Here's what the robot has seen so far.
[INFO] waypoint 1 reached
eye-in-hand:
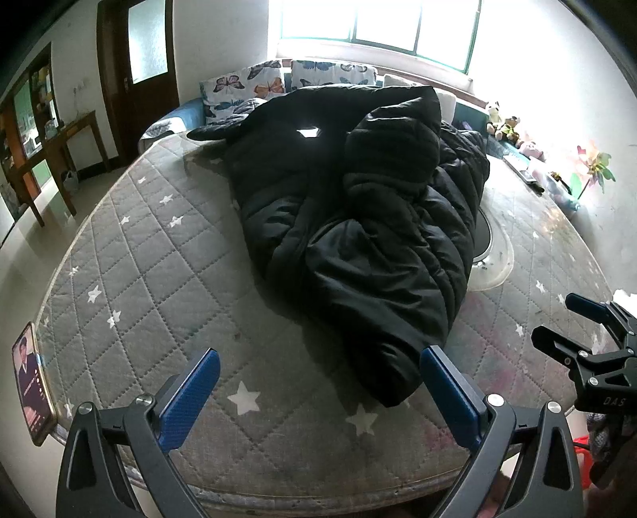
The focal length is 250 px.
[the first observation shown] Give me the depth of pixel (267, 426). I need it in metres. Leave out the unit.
0.167
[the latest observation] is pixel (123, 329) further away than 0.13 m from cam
Yes
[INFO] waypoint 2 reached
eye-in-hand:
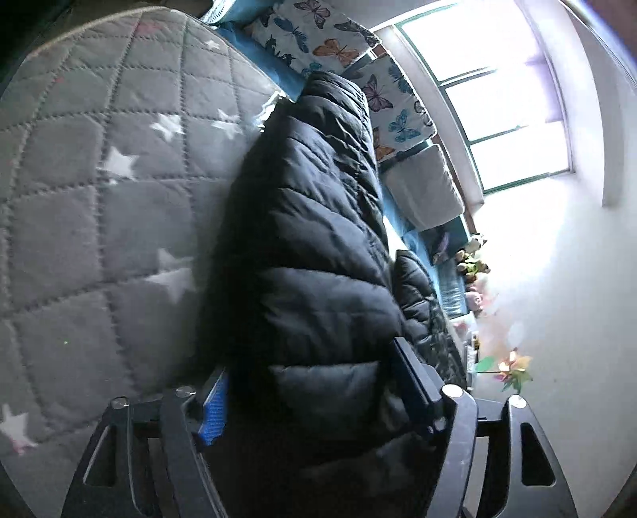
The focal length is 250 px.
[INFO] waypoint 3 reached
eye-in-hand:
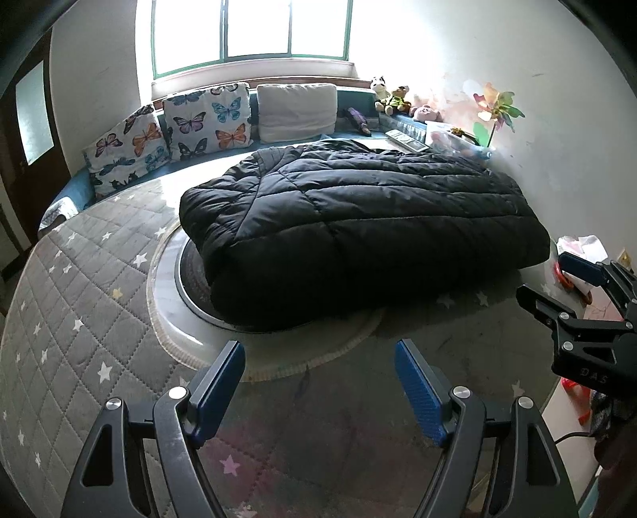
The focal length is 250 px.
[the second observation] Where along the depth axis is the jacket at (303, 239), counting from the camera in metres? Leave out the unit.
0.107
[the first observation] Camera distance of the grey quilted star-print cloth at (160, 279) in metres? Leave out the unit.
0.240
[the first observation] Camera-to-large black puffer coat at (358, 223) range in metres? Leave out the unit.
0.196
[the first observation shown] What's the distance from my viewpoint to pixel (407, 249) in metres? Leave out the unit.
0.183
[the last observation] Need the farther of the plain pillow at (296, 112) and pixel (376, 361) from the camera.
plain pillow at (296, 112)
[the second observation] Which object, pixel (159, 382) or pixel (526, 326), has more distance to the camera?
pixel (526, 326)
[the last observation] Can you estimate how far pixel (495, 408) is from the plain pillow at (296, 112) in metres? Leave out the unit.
1.875
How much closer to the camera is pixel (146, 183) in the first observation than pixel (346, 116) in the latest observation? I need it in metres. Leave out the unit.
1.316
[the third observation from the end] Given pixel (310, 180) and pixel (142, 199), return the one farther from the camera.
pixel (142, 199)
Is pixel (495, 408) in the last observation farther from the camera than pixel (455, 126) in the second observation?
No
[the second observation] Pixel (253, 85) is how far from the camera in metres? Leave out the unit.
0.162
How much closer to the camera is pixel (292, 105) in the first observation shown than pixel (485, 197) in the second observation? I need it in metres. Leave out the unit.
1.934
